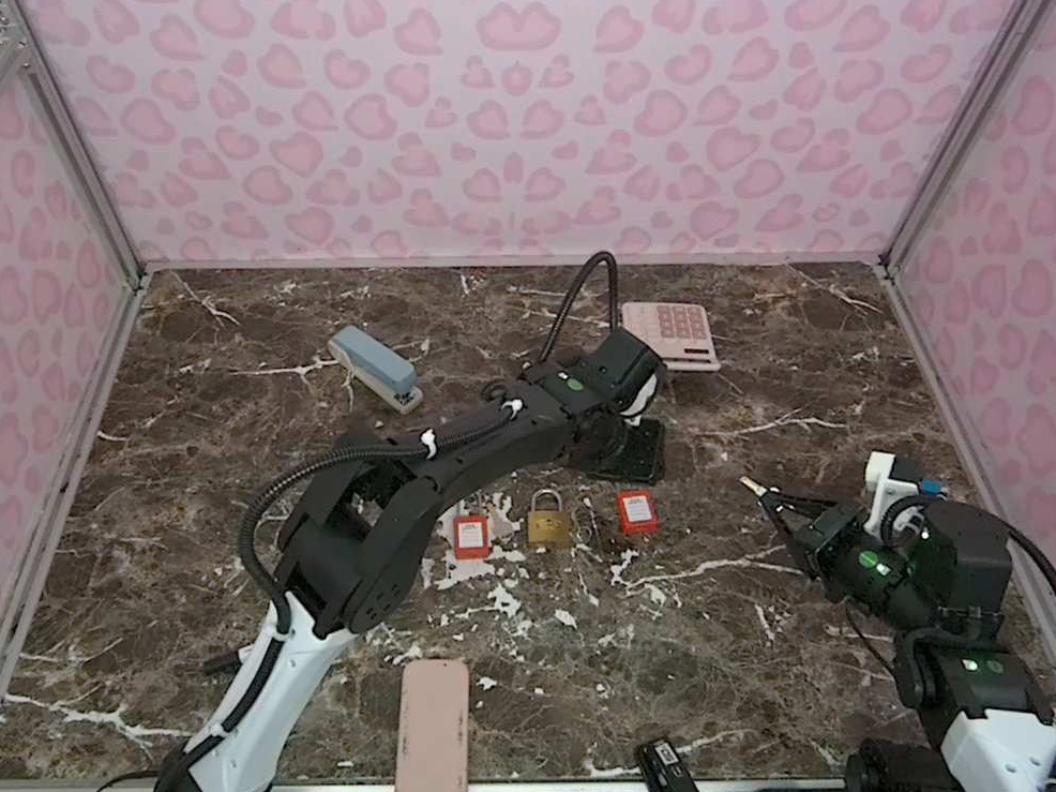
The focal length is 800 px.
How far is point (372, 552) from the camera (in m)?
0.561
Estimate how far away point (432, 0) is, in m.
0.957
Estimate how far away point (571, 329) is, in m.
1.148
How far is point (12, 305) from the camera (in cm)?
98.5
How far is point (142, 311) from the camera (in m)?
1.193
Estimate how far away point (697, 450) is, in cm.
102.2
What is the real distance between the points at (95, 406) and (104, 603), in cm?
31.7
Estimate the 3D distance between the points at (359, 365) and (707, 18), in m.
0.618
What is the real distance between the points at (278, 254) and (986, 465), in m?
1.046
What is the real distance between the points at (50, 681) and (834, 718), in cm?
81.6
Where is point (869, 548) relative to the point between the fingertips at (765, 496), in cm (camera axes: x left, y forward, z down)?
-5.3, -10.4, 2.4
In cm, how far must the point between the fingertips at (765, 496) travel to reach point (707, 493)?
17.5
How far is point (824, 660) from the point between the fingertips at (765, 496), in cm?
20.5
